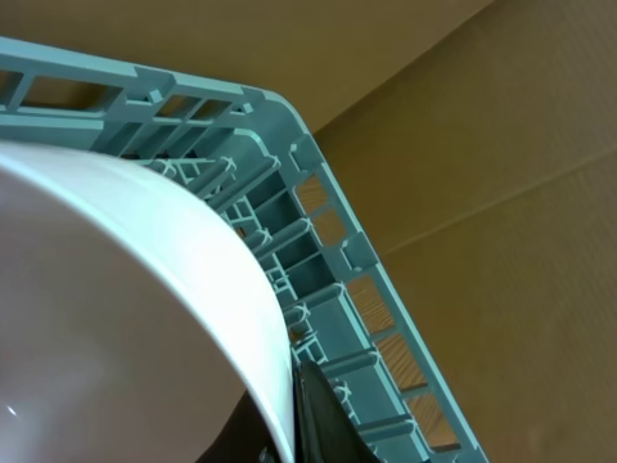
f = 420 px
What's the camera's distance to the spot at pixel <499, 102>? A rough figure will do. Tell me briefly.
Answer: Somewhere near 48 cm.
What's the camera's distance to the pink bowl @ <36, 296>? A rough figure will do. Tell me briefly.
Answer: Somewhere near 11 cm.
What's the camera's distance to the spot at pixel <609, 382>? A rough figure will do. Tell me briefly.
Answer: Somewhere near 47 cm.
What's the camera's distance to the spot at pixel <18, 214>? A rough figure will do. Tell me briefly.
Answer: Somewhere near 10 cm.
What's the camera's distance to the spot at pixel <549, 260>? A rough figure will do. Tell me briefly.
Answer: Somewhere near 49 cm.
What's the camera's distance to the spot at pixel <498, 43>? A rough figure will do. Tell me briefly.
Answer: Somewhere near 47 cm.
